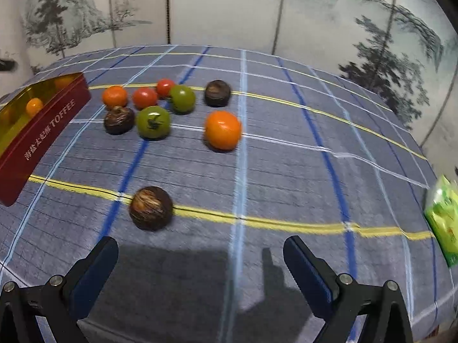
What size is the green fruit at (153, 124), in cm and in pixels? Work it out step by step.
True span ≈ 3.6 cm
Opposite edges: (153, 105), (153, 139)
Span in pixels = 139 - 105 = 34 px
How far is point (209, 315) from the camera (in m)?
0.108
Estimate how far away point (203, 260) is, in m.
0.133
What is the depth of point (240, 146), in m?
0.210
